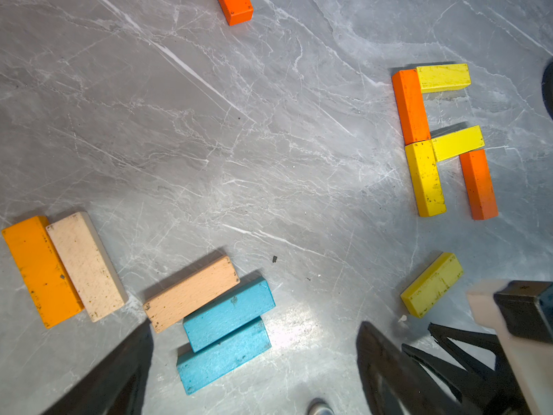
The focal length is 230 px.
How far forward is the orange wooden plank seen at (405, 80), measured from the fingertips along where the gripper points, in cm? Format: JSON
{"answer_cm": 27.4}
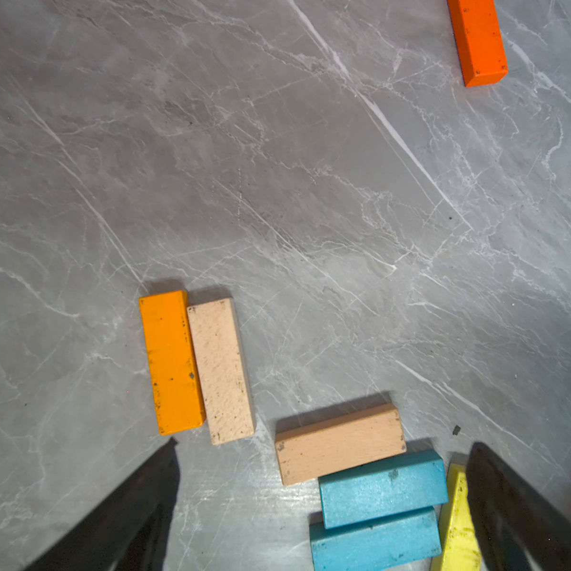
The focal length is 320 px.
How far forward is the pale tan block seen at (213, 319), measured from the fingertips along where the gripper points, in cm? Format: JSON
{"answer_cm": 12.0}
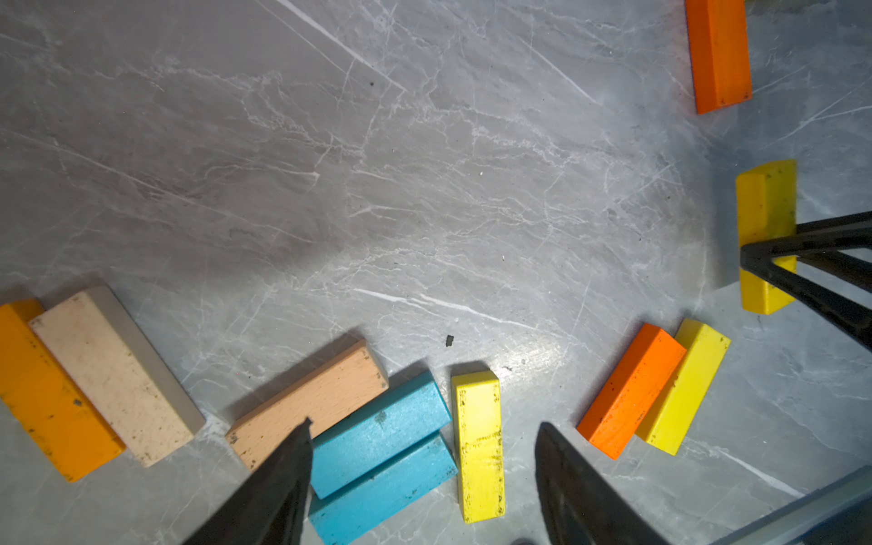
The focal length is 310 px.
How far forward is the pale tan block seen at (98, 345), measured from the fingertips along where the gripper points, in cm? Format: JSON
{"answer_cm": 5.7}
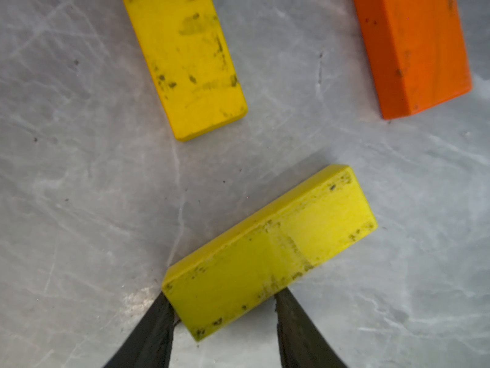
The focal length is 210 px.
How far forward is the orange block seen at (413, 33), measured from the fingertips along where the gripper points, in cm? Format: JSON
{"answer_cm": 3.3}
